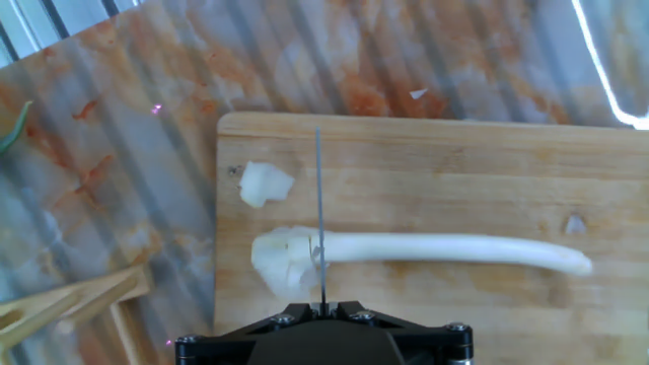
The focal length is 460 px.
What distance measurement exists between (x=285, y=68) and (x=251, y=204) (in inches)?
4.11

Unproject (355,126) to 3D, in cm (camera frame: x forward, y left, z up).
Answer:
(33.2, -2.0, 4.6)

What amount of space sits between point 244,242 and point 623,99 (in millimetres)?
309

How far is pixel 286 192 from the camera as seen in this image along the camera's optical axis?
333 mm

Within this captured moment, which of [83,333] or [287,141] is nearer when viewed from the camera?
[287,141]

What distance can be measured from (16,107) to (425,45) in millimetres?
307

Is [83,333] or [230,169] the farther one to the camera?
[83,333]

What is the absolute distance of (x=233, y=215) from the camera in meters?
0.34

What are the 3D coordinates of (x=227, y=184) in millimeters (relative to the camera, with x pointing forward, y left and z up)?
(333, 73, 4)

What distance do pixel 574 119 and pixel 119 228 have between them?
0.36 m

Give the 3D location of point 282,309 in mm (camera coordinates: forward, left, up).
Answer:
(343, 35, -90)

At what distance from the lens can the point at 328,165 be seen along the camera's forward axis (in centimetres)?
33.4

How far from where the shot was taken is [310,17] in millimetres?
340

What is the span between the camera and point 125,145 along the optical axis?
344 millimetres

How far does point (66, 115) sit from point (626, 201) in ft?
1.38

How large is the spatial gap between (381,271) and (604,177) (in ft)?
0.59

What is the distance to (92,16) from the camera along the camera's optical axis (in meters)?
0.34

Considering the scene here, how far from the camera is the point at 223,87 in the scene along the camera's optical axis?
34.2 centimetres

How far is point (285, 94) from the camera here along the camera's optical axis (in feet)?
1.13

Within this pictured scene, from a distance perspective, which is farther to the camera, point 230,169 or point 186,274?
point 186,274

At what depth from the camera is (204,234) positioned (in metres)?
0.35
